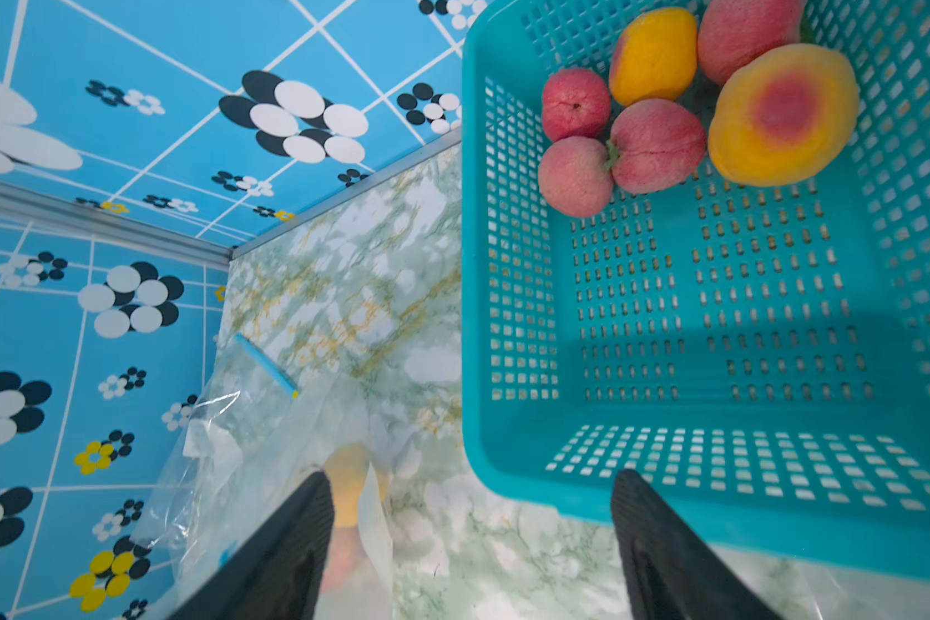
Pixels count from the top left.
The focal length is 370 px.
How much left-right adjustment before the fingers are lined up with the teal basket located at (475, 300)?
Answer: right 0.8 cm
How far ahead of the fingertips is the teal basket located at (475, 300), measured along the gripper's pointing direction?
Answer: 16.3 cm
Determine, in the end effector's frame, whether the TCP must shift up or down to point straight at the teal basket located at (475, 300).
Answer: down
